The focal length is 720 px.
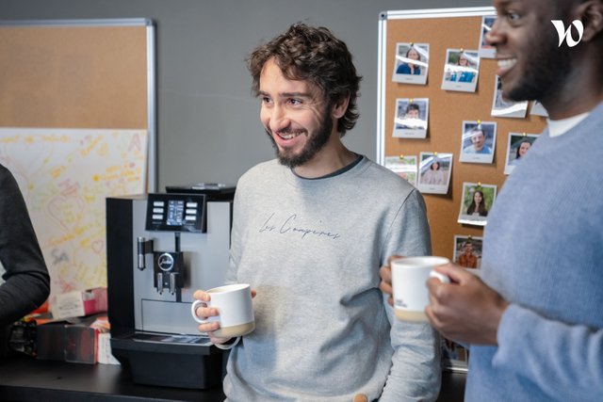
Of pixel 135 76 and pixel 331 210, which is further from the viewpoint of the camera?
pixel 135 76

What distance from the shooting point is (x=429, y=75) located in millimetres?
2385

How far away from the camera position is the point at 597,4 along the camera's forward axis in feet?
3.20

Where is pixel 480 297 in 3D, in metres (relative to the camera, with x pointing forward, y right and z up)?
(0.93, 0.23, -0.12)

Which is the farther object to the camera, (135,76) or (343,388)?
(135,76)

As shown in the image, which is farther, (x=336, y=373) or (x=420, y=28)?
(x=420, y=28)

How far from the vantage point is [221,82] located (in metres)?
2.70

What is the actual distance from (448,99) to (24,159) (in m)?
1.65

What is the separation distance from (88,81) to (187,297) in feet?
3.79

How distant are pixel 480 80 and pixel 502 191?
1332mm

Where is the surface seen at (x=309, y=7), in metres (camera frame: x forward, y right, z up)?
(2.58, 0.03, 0.69)

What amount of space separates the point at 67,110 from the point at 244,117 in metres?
0.71

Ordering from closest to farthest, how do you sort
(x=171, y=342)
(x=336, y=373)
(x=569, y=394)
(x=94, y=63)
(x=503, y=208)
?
(x=569, y=394) < (x=503, y=208) < (x=336, y=373) < (x=171, y=342) < (x=94, y=63)

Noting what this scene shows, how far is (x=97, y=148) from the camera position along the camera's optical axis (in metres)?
2.77

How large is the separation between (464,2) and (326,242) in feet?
3.81

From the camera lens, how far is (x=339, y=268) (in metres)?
1.58

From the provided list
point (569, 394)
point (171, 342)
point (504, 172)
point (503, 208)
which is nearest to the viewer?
point (569, 394)

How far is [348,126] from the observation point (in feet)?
6.06

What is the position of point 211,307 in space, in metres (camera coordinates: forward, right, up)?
(1.54, -0.19, -0.23)

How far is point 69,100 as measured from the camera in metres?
2.81

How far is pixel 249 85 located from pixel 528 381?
73.4 inches

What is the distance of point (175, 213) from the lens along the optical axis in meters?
2.03

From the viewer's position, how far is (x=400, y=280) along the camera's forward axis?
3.40 feet
